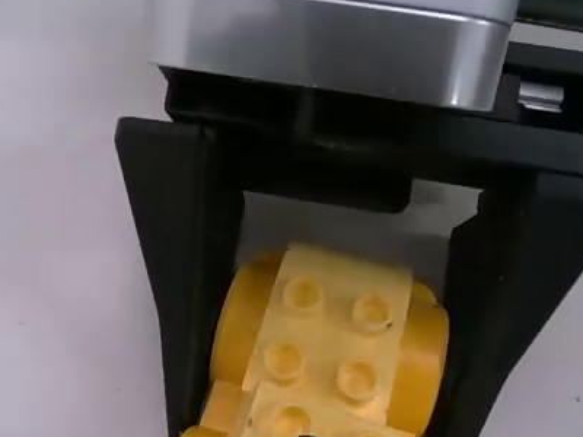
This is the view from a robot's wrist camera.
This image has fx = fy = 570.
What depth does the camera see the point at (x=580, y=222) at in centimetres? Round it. Approximately 12 cm.
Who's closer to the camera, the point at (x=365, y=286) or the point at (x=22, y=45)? The point at (x=365, y=286).
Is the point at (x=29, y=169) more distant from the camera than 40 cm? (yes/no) No.
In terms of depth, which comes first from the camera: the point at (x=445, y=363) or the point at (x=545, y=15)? The point at (x=545, y=15).
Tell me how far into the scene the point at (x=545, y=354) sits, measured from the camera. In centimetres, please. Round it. Approximately 17 cm.
